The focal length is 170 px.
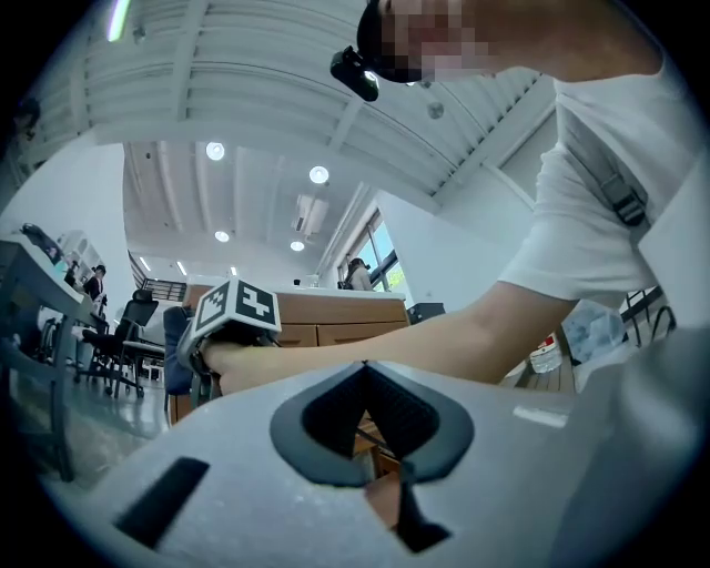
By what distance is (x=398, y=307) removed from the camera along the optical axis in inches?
20.03

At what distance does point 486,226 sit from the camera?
1.896 meters

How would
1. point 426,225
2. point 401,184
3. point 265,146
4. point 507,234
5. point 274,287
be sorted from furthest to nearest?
point 426,225 → point 401,184 → point 507,234 → point 265,146 → point 274,287

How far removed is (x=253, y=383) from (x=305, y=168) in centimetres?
523.3

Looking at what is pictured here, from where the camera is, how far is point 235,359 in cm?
13.0

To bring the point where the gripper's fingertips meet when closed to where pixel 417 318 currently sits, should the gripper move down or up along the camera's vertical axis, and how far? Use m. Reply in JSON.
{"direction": "down", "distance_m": 0.384}

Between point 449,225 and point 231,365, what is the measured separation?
292.2 cm

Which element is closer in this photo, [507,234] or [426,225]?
[507,234]

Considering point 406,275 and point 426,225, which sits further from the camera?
point 406,275

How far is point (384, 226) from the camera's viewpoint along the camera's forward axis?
4163 millimetres

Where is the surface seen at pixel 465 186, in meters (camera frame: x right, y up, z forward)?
(1.622, 1.441, 2.103)

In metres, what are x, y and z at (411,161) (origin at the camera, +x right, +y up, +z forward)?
(0.795, 1.838, 2.182)

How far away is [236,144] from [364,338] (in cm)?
227.5

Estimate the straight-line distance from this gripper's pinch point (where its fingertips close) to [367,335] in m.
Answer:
0.308

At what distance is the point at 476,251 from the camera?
204.7 cm

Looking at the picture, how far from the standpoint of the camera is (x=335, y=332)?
373 millimetres

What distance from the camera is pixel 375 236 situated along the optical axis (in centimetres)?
462.1

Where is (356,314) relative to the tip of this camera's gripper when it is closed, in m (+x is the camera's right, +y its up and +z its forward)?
(-0.014, -0.033, 0.315)

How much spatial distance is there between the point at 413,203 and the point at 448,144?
3.675 ft

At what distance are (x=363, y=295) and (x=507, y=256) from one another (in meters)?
2.219

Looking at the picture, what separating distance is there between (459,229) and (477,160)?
1.135 m

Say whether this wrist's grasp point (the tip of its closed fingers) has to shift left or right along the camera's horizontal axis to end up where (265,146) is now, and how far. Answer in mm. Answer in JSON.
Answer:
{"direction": "left", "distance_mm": 1040}

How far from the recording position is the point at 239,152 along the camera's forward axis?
305.2cm

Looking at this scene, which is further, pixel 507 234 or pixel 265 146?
pixel 507 234

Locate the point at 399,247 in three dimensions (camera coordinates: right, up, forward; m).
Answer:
(0.857, 0.698, 3.416)

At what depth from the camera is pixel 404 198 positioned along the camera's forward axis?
2.470 meters

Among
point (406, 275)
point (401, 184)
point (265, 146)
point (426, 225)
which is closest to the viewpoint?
point (265, 146)
